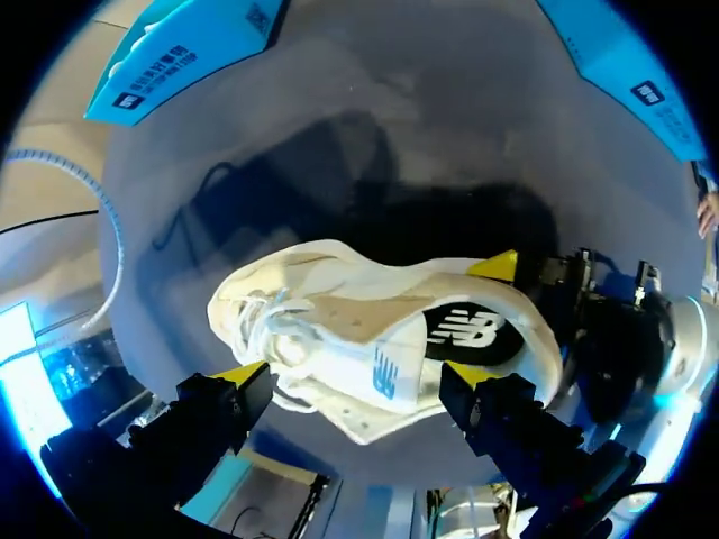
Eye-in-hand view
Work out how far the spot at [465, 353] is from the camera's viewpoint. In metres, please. 0.163 metres.
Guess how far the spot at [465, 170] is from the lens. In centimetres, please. 17.7 centimetres.
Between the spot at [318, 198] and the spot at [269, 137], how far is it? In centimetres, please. 9.2 centimetres.
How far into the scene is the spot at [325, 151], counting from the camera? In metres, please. 0.198 metres.
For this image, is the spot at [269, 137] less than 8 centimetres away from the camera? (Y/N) N.
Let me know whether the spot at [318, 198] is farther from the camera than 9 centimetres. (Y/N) Y.
